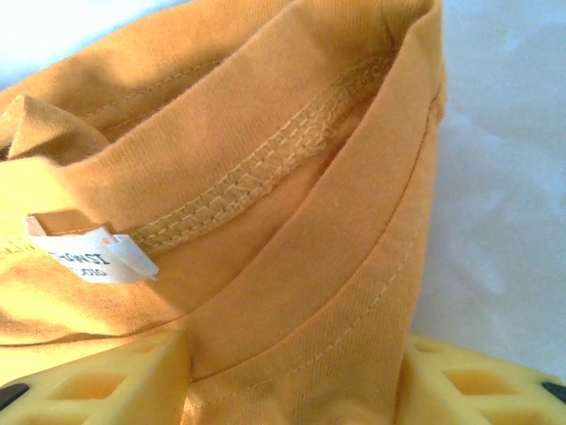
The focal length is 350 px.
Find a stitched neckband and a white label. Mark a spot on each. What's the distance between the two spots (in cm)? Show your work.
Stitched neckband: at (292, 150), depth ≈ 7.8 cm
White label: at (88, 257), depth ≈ 8.0 cm
Offset in the image plane ≈ 5.3 cm
Depth offset = 8.0 − 7.8 = 0.2 cm
Total distance = √(offset in the image plane² + depth offset²) = √(5.3² + 0.2²) = 5.3 cm
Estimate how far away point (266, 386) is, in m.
0.079
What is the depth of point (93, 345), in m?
0.098
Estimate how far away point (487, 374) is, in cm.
6.6
